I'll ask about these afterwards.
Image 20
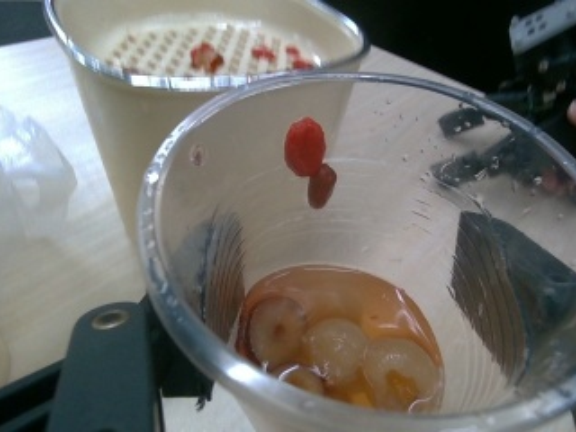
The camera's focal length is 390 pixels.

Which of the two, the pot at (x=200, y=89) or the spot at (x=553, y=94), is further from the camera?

the spot at (x=553, y=94)

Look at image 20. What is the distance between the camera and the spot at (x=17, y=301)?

22.3 cm

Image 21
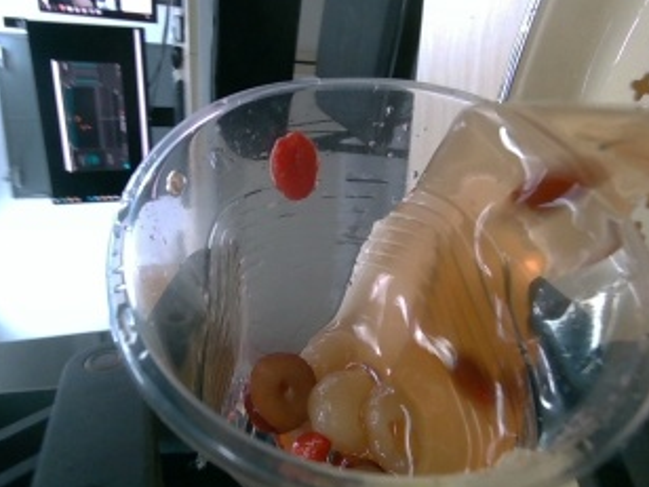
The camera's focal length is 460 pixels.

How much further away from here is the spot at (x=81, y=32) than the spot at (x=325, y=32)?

33.7 cm

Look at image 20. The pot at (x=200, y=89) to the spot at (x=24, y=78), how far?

33.6 cm

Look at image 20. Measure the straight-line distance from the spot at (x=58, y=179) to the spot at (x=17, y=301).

10.3 cm

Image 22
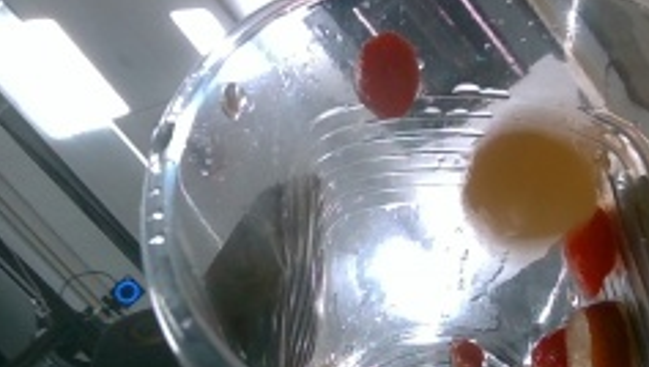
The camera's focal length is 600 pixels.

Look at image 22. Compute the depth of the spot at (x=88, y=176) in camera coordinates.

273.1 cm

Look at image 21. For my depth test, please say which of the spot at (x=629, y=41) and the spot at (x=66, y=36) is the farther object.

the spot at (x=66, y=36)

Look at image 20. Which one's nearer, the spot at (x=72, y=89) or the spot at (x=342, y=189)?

the spot at (x=342, y=189)

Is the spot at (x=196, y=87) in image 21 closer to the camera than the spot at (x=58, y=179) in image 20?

no

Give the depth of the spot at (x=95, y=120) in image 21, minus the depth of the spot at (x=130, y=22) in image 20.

138.4 cm

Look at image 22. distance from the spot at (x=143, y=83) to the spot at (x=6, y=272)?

101.7 cm

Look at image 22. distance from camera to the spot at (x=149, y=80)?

270.9 cm

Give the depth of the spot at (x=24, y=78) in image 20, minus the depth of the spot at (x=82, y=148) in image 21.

-125.7 cm

